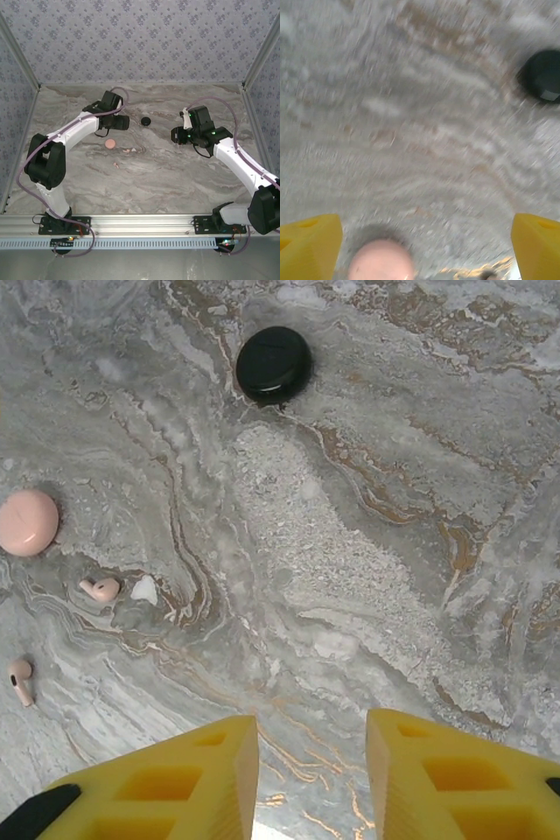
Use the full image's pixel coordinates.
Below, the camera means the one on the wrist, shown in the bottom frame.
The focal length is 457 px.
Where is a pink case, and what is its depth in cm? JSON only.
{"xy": [26, 521], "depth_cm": 32.0}
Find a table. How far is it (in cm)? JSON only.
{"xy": [457, 514], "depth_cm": 24.3}
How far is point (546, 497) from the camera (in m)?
0.229
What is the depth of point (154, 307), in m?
0.345
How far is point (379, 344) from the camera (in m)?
0.276
